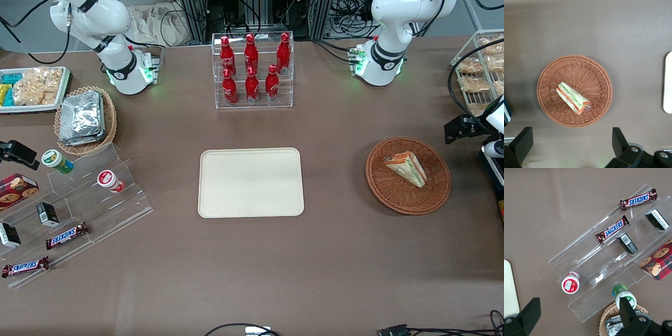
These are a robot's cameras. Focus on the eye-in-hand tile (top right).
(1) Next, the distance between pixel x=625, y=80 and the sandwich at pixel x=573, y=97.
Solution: 230 millimetres
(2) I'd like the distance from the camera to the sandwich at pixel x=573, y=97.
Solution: 488 millimetres
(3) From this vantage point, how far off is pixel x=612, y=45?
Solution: 538 millimetres
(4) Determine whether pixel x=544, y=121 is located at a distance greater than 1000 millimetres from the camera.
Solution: nope
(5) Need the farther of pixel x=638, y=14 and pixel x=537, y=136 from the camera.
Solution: pixel x=537, y=136
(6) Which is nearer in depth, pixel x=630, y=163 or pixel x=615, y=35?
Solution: pixel x=630, y=163
